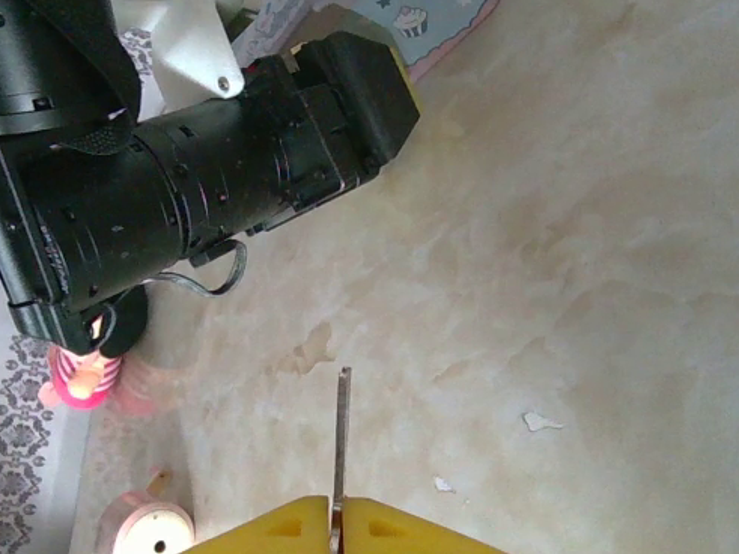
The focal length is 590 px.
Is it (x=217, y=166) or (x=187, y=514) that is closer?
(x=217, y=166)

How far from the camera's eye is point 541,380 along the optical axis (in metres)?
0.219

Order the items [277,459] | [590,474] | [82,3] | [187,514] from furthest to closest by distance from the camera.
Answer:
[187,514] > [277,459] > [590,474] > [82,3]

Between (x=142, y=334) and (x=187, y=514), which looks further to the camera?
(x=142, y=334)

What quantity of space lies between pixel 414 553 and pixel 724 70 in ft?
0.628

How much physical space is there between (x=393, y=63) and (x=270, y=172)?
0.253ft

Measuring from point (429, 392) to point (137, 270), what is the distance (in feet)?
0.437

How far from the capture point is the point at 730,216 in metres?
0.183

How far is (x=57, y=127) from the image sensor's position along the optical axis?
173 mm

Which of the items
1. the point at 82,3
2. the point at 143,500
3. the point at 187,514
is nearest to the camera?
the point at 82,3

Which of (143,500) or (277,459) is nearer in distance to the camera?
(277,459)

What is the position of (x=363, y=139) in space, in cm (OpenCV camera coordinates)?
(-0.3, -5.7, 25.1)

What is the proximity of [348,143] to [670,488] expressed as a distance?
0.548 feet

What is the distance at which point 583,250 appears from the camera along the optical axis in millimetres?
220

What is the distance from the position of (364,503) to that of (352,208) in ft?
0.903

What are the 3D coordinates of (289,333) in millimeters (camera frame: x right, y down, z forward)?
(-51, 36, 373)

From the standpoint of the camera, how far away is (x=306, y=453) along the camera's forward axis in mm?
324

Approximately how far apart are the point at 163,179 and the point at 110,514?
30.8cm

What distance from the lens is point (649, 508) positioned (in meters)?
0.177

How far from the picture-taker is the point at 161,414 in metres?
0.523

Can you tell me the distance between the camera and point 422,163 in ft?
1.014

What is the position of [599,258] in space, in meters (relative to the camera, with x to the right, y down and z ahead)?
(0.080, -0.006, 0.213)

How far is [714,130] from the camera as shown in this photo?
194 millimetres
